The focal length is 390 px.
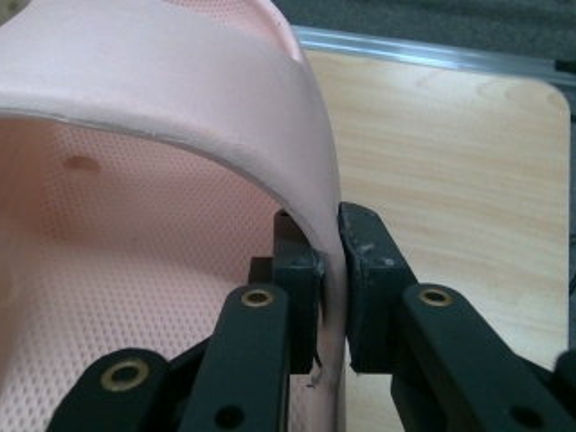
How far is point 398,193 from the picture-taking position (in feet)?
0.829

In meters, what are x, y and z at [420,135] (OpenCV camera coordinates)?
(0.091, -0.055, 0.268)

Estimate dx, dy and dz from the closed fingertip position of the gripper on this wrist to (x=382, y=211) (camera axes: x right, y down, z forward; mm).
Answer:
(50, -9, 136)

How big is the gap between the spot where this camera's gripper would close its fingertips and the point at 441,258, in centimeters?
14.8

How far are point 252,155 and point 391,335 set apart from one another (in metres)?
0.045

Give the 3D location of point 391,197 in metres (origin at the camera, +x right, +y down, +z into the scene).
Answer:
(0.067, -0.012, 0.252)

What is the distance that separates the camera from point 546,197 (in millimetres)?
242

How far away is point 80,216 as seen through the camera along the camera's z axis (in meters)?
0.156

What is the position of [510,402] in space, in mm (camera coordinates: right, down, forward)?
(28, 23, 49)

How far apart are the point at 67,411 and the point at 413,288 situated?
0.192 ft

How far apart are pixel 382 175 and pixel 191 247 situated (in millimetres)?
147

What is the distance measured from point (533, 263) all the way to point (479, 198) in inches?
1.92

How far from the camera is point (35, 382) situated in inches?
4.59

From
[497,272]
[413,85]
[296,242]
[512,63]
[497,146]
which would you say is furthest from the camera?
[512,63]

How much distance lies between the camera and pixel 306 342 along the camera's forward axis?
0.079m

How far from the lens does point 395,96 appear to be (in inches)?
11.16

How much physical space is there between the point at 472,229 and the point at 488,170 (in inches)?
1.76

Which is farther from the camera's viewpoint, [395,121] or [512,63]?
[512,63]

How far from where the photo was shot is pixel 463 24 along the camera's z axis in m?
1.174

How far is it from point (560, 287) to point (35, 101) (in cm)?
25.9

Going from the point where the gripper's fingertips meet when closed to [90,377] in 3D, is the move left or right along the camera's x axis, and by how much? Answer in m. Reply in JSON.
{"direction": "left", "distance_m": 0.038}

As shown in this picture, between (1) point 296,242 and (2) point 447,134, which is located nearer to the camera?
(1) point 296,242

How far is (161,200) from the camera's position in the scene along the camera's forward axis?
0.164 m

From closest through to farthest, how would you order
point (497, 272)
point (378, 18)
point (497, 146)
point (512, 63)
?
point (497, 272) < point (497, 146) < point (512, 63) < point (378, 18)

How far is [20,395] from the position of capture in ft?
0.373

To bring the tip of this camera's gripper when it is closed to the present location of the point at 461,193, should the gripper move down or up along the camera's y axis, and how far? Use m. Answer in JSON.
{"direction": "up", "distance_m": 0.021}
